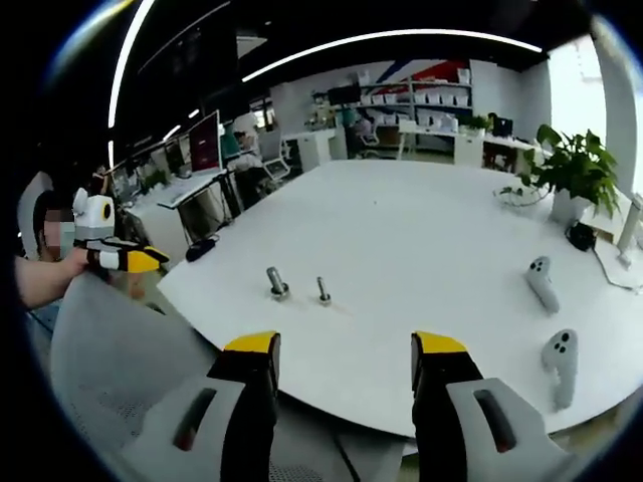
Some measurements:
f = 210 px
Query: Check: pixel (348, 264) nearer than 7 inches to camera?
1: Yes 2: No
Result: 2
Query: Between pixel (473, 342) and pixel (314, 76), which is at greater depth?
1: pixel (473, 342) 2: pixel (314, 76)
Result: 2
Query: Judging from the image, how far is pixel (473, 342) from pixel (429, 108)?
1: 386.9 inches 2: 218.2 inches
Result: 2
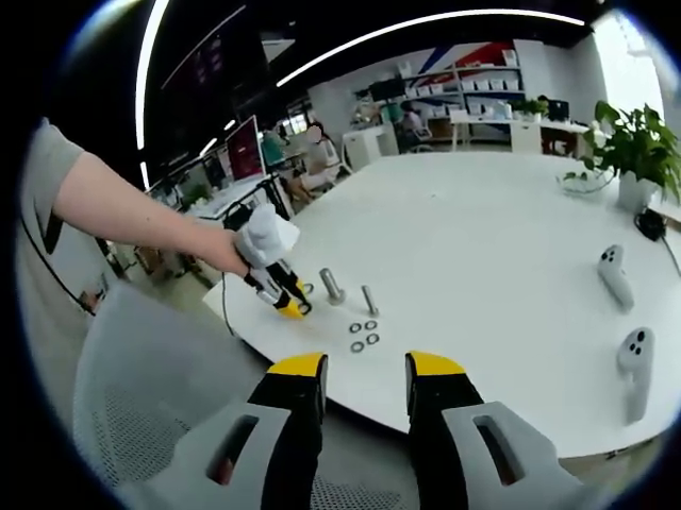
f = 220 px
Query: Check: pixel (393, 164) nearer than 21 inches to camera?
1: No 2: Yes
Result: 1
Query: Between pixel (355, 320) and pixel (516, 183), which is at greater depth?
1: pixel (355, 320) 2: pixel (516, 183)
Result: 2
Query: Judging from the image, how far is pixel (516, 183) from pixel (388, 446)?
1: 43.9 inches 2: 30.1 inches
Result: 2
